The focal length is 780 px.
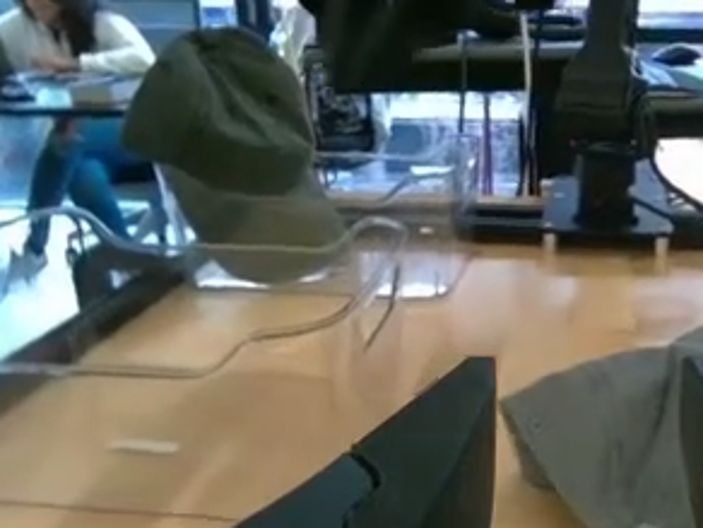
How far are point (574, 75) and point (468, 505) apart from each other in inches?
26.58

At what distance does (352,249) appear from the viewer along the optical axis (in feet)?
2.28

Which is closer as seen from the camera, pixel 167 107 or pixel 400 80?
pixel 400 80

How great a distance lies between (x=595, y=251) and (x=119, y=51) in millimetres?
2517

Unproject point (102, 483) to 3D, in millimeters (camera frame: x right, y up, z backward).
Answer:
(-128, -116, -451)

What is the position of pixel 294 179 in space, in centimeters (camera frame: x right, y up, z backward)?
(-4.2, 6.9, -65.7)

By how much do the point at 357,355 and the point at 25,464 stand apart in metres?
0.21

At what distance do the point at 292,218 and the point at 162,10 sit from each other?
3.28m

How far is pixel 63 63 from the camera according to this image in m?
2.98

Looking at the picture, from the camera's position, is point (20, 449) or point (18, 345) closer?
point (20, 449)

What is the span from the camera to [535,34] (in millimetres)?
1175

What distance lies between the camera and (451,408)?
0.09 meters

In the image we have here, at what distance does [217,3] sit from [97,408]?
11.518ft

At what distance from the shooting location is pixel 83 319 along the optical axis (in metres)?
0.62

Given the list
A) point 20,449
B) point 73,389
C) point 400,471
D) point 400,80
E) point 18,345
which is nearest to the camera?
point 400,471

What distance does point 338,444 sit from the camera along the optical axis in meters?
0.46

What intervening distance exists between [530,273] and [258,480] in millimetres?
343

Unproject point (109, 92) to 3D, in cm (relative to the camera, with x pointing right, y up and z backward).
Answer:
(-64.7, 47.4, -233.4)

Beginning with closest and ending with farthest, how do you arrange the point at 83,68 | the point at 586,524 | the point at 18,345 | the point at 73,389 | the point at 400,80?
the point at 586,524 → the point at 400,80 → the point at 73,389 → the point at 18,345 → the point at 83,68

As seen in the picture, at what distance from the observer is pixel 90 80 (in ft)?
8.37

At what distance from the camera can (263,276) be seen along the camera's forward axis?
2.242ft

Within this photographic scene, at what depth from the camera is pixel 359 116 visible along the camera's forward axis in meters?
1.28

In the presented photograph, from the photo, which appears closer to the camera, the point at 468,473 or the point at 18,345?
the point at 468,473
